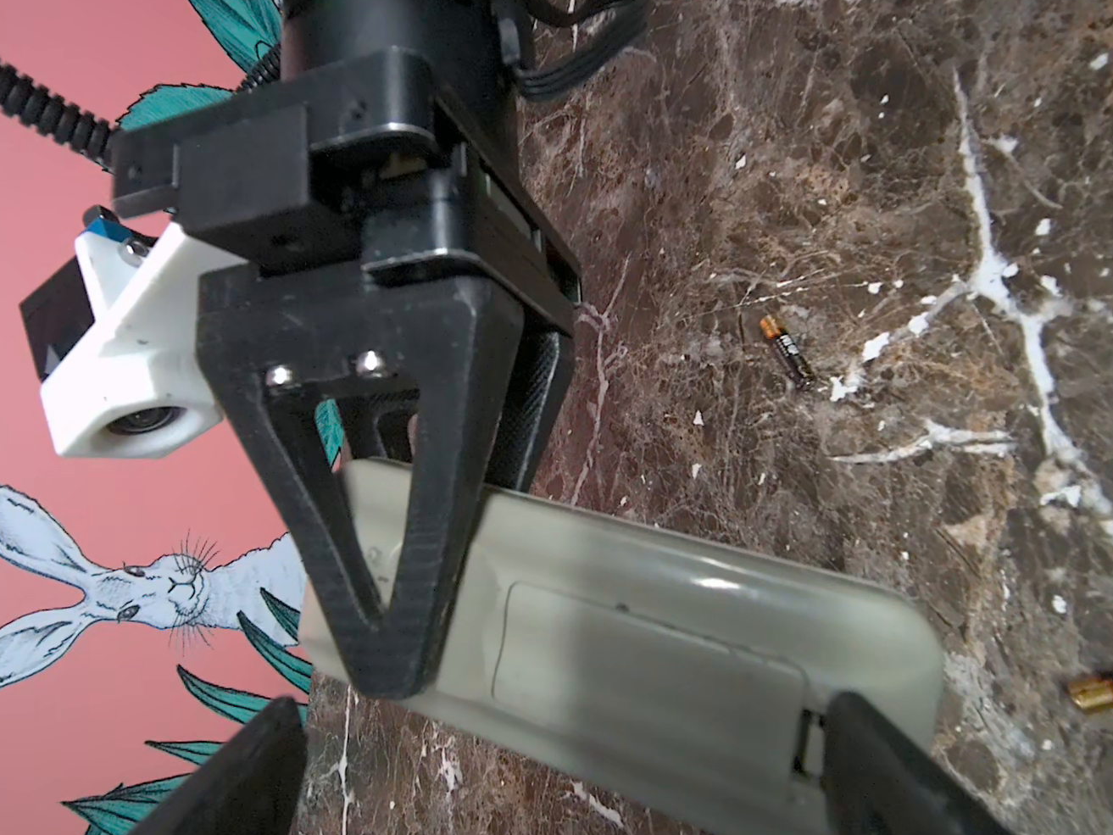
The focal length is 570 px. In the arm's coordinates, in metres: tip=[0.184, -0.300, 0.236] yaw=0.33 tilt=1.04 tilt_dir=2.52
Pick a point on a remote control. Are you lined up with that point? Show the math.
Remote control: at (642, 657)
Going straight down, the gripper lands at: (618, 714)
Error right in the picture ≈ 0.005 m
Error up in the picture ≈ 0.009 m
Picture right, in the arm's axes = (cos(yaw), sin(yaw)) = (cos(0.33), sin(0.33)) = (0.946, 0.324)
Picture up, in the arm's axes = (-sin(yaw), cos(yaw)) = (-0.324, 0.946)
Move = error right · picture right + error up · picture up = 0.005 · (0.946, 0.324) + 0.009 · (-0.324, 0.946) = (0.002, 0.010) m
Target = tip + move = (0.184, -0.300) + (0.002, 0.010) = (0.186, -0.290) m
Distance to move = √(0.002² + 0.010²) = 0.010 m
Lined up (within 0.02 m)? 0.010 < 0.02, so yes
